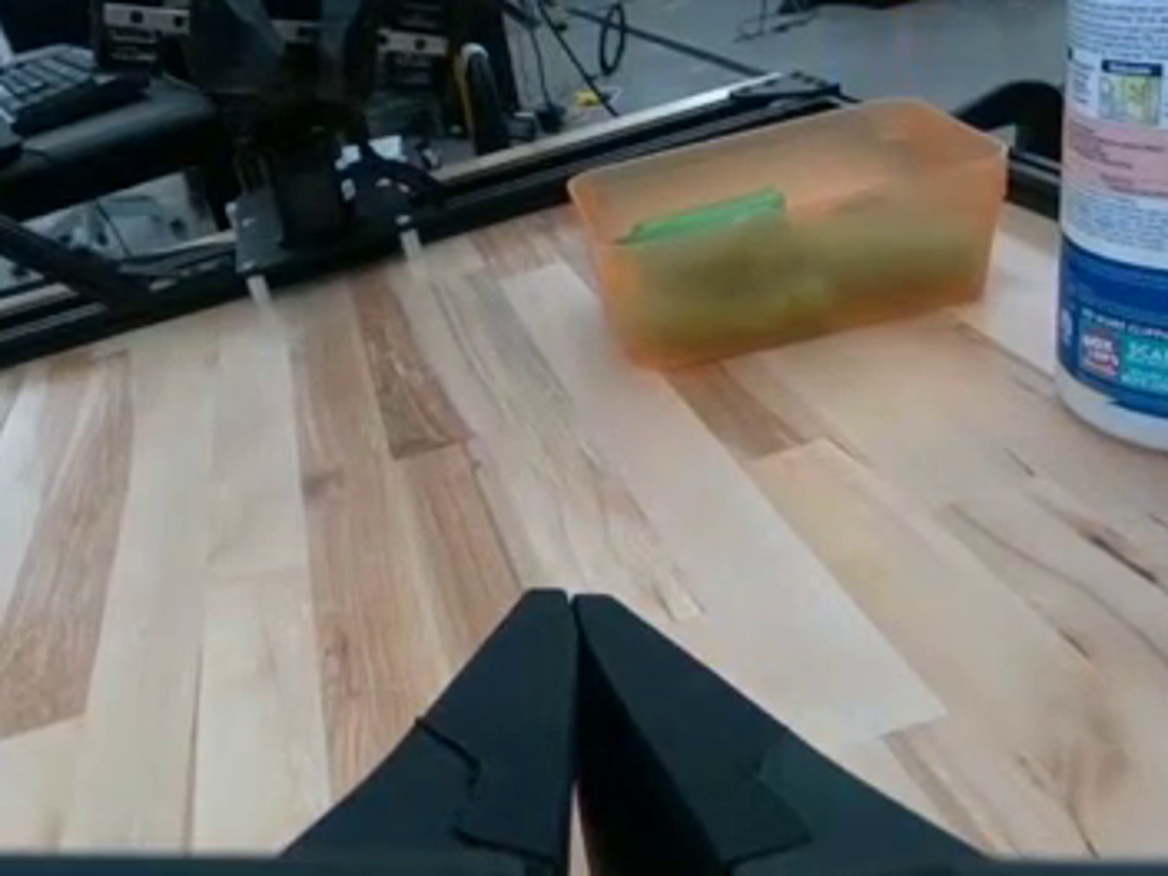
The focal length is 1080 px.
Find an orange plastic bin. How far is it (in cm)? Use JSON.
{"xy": [774, 280], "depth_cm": 48.5}
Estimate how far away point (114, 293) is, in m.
0.735
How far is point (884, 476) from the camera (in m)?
0.400
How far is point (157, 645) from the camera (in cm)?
41.7
